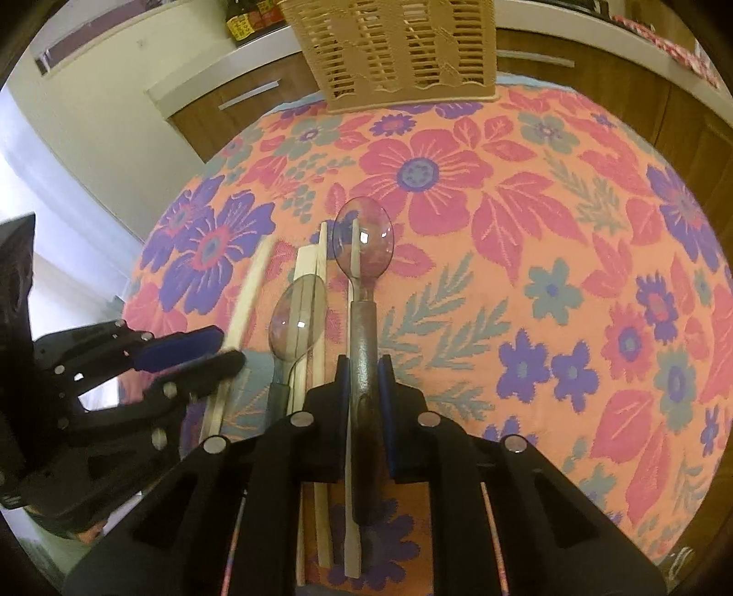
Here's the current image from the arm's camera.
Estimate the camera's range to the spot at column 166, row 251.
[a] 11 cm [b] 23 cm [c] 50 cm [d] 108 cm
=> [b]
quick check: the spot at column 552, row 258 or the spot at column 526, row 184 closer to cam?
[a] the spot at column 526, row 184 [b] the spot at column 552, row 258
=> [b]
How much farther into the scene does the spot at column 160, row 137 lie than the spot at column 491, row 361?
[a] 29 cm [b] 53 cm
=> [a]
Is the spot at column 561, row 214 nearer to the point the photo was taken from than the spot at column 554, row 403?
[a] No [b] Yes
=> [a]
